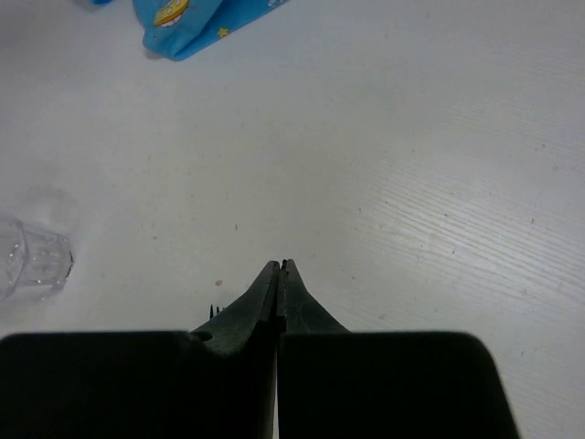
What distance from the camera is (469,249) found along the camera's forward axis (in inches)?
10.34

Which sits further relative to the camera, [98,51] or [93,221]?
[98,51]

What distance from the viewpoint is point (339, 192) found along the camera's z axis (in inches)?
11.28

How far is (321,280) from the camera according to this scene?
0.277 metres

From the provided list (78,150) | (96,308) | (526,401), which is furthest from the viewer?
(78,150)

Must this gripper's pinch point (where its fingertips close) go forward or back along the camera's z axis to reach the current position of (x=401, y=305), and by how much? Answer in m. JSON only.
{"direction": "forward", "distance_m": 0.114}

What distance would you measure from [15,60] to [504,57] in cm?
46.6

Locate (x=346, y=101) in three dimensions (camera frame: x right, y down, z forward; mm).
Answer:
(44, -100, 299)

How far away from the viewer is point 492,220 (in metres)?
0.264

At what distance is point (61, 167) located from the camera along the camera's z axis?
1.105 feet

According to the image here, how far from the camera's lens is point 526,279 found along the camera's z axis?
25.3cm

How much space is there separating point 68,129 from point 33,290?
15.5 cm

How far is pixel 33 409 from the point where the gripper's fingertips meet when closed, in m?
0.121

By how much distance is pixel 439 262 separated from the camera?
264mm

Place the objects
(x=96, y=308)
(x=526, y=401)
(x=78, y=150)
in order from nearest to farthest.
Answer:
(x=526, y=401) → (x=96, y=308) → (x=78, y=150)

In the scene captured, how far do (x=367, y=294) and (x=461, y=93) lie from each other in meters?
0.175

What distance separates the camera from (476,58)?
0.946ft

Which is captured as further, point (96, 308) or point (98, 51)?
point (98, 51)

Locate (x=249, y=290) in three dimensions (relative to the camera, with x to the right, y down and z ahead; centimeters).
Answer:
(-1.3, 2.1, 10.9)

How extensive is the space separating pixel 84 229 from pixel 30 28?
23.4 centimetres

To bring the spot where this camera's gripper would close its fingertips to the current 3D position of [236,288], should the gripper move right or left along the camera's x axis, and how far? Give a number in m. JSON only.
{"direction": "left", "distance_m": 0.041}

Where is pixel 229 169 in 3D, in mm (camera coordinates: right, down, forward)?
(-55, -44, 306)

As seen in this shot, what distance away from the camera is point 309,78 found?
309 mm

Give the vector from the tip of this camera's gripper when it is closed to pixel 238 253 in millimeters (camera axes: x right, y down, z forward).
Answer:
(-40, 6, 143)

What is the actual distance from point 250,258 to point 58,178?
0.205m

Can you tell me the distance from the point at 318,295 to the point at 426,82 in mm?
192

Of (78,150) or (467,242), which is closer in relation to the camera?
(467,242)
